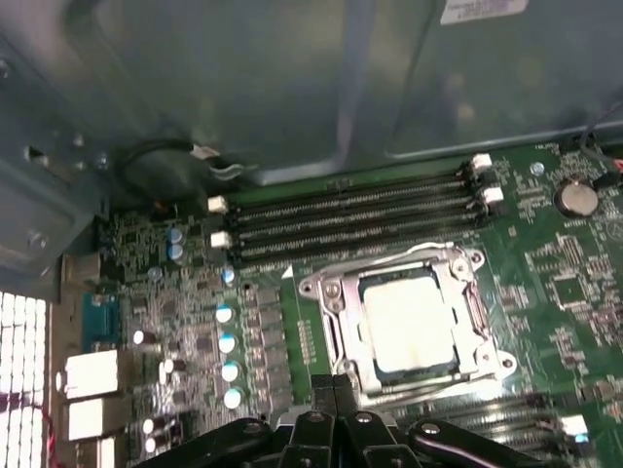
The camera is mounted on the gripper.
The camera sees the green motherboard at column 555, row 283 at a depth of twenty-one centimetres.
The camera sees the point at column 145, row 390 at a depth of nineteen centimetres.
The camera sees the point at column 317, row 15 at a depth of twelve centimetres.
